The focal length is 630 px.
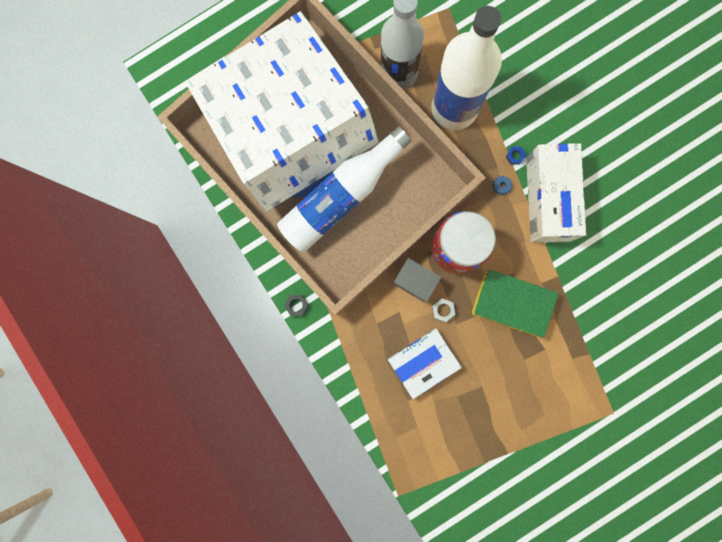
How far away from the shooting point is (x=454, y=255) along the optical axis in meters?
0.879

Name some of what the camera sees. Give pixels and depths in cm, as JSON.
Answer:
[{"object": "box", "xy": [556, 193], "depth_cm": 92.6}, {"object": "nut", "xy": [519, 152], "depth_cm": 100.2}, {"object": "bottle", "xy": [339, 192], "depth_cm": 91.7}]

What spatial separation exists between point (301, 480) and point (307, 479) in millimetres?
62

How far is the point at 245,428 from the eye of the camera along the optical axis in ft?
4.927

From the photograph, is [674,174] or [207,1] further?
[207,1]

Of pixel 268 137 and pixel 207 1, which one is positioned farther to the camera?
pixel 207 1

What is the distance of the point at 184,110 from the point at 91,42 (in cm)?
120.9

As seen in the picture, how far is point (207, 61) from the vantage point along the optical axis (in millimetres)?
1034

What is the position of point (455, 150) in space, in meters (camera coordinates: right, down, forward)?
(0.140, -0.178, 0.936)

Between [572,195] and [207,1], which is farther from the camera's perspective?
[207,1]

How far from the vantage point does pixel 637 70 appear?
1.015m

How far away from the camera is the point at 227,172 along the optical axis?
1.015 m

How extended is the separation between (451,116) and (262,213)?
1.086 ft

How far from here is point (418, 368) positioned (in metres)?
0.961

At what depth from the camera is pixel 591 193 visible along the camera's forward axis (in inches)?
39.45

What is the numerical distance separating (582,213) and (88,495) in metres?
1.623

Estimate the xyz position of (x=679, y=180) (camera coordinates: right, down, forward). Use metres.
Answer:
(0.503, -0.143, 1.000)

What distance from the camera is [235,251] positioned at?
74.22 inches
